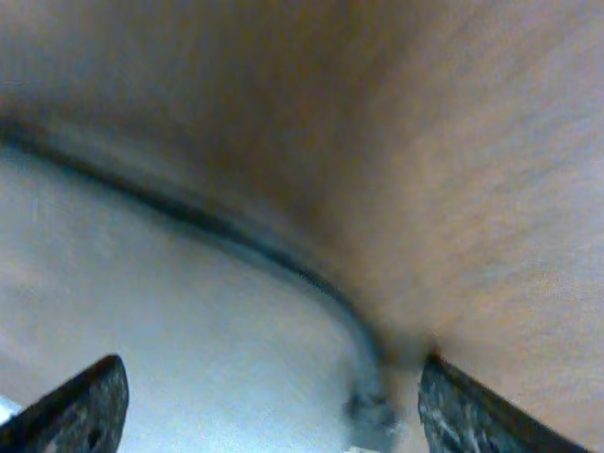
The picture puts the surface at (128, 66) at a depth of six centimetres.
The distance from the camera to the surface at (332, 157) is six centimetres.
Looking through the camera, the surface at (186, 398) is about fifteen centimetres away.
When the surface at (485, 423) and the surface at (263, 422) are compared by camera distance, the farther is the surface at (263, 422).
